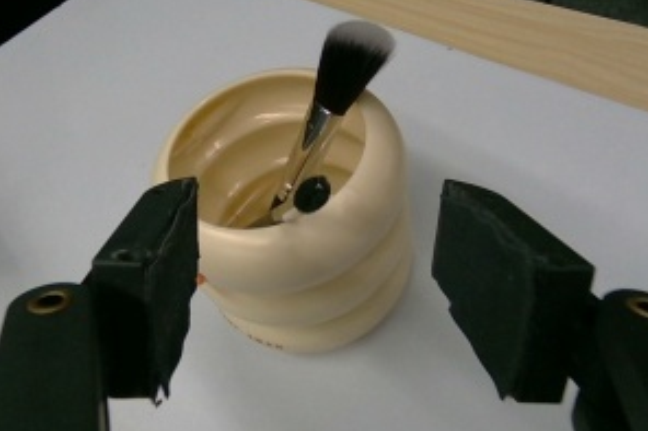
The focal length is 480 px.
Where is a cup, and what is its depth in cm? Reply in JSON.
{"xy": [305, 276], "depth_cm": 16.4}
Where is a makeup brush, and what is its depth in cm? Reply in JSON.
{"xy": [360, 40], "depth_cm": 16.5}
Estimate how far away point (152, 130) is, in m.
0.358
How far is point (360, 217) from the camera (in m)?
0.162
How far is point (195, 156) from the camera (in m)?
0.212
